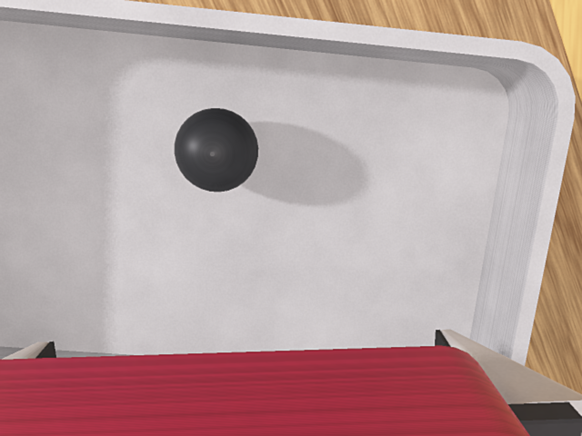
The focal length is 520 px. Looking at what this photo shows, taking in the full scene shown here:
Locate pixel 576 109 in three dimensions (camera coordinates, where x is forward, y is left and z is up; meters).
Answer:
(0.256, -0.142, 0.054)

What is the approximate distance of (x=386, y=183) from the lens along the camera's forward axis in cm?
25.7

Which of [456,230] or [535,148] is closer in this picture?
[535,148]

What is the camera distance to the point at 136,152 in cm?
24.9

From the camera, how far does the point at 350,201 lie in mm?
258

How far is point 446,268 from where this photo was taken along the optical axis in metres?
0.27

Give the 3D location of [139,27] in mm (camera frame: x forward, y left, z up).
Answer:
(215, 63, 79)

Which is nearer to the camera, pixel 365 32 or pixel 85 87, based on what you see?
pixel 365 32

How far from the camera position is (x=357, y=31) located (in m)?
0.20

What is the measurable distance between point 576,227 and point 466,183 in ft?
0.22

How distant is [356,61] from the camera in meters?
0.24

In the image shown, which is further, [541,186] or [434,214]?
[434,214]

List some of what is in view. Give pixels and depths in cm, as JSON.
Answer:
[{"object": "tray", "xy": [330, 211], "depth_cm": 25.9}, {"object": "ball", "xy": [215, 150], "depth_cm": 21.3}]

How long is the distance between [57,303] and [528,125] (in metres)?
0.24

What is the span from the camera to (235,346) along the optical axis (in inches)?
10.70

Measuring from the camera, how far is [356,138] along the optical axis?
9.91 inches

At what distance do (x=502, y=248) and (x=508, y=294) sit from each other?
0.02m

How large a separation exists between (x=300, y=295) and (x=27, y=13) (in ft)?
0.57
